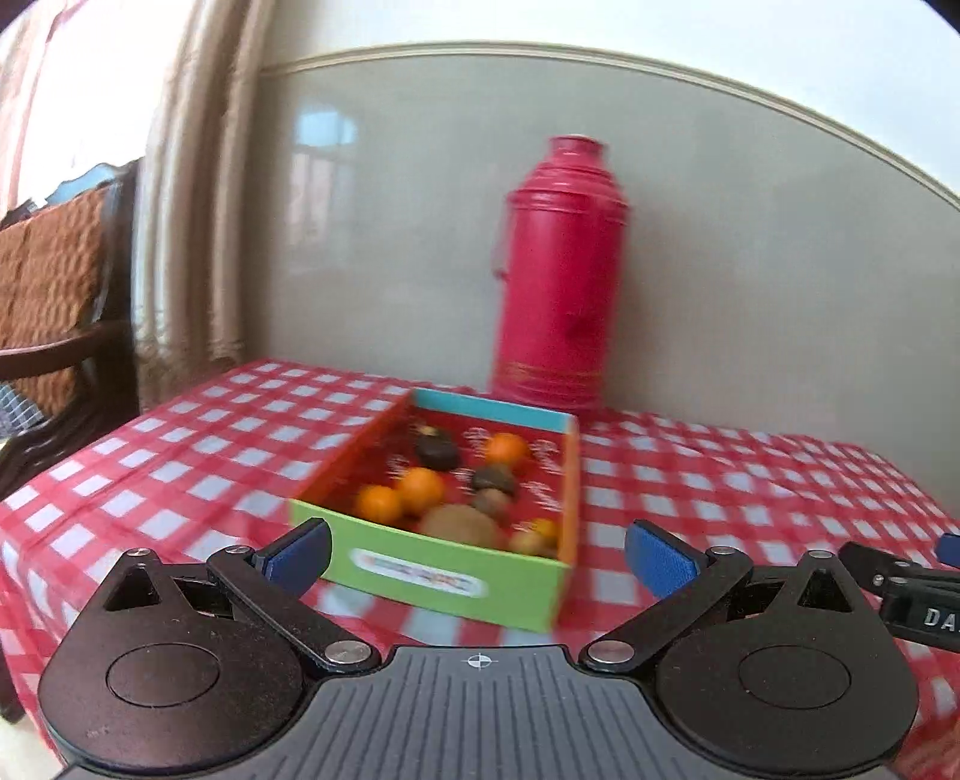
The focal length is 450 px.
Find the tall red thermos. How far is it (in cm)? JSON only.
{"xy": [561, 270], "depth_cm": 46.5}
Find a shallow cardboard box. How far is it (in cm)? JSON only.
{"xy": [444, 573], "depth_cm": 23.6}
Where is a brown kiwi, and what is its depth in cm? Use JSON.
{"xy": [459, 525], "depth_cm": 27.1}
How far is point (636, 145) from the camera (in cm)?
53.5
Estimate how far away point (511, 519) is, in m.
0.352
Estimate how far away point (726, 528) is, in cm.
35.9
